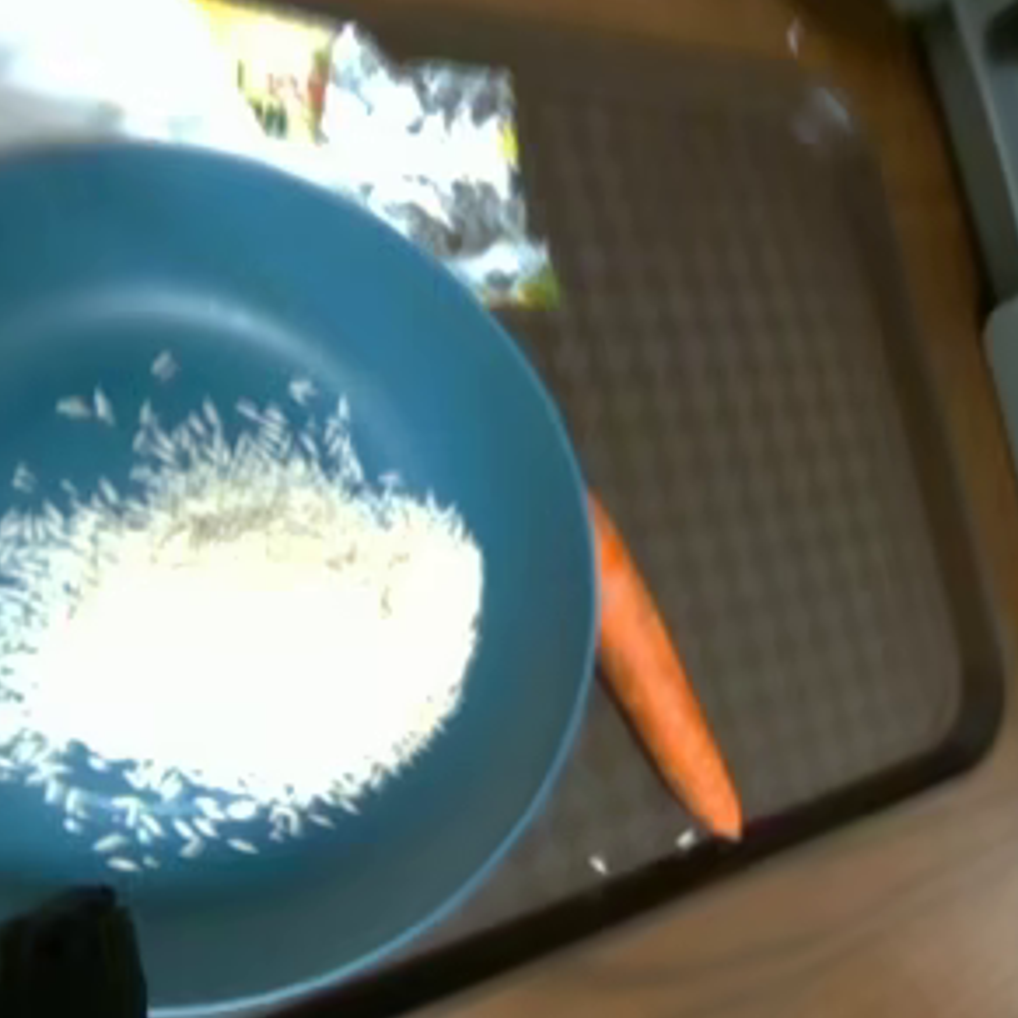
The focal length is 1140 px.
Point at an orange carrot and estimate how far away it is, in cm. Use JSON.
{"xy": [645, 673], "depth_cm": 35.6}
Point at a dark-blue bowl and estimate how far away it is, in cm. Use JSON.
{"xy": [1, 288], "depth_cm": 27.2}
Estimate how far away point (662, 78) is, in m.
0.44
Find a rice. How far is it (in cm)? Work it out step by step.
Position in the image: (173, 652)
Endpoints: (100, 479), (266, 839)
Size in the image = √((266 - 100)² + (839 - 479)²) = 396 px
True size ≈ 10.2 cm
Distance = focal length · true size / size in the image = 1140 · 10.2 / 396 = 29.4 cm
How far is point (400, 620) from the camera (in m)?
0.33
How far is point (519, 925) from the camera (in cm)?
33.7
